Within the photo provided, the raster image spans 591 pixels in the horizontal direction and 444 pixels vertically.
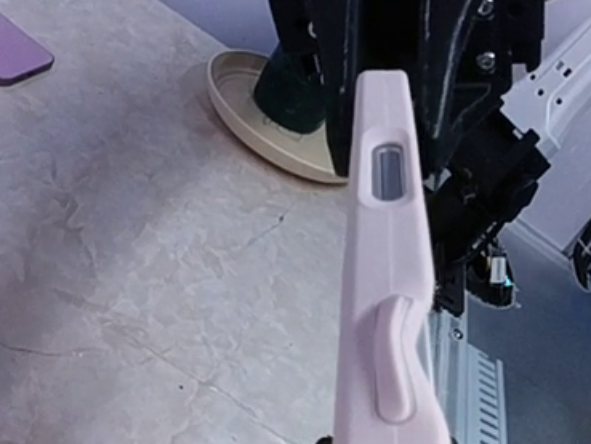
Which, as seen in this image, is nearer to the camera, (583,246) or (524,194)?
(524,194)

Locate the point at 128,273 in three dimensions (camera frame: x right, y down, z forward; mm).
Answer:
(-100, 31, 331)

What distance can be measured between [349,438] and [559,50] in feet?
1.628

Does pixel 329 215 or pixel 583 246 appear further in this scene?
pixel 583 246

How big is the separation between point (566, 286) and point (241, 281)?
1.556 ft

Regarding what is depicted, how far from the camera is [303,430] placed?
313mm

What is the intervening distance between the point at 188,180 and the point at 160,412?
0.201 meters

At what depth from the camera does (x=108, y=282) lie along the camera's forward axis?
31.7 centimetres

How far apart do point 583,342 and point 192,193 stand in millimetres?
455

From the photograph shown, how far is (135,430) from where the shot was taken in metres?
0.259

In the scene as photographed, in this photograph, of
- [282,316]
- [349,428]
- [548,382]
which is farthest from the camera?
[548,382]

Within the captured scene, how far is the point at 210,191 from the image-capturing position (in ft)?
1.424

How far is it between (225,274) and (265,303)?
0.033 m

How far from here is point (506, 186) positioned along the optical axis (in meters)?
0.477

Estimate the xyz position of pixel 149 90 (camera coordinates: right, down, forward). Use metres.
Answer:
(-0.133, -0.116, 0.492)

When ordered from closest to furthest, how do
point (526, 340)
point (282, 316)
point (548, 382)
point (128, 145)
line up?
point (282, 316)
point (128, 145)
point (548, 382)
point (526, 340)

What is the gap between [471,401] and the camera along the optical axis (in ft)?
1.315

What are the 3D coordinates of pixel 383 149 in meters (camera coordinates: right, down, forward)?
(0.015, -0.012, 0.096)

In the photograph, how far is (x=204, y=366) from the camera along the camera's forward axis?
1.020 feet

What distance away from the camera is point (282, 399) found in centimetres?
32.1

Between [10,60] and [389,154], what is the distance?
405 mm

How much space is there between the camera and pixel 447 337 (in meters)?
0.448

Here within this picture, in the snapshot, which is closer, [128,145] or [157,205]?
[157,205]
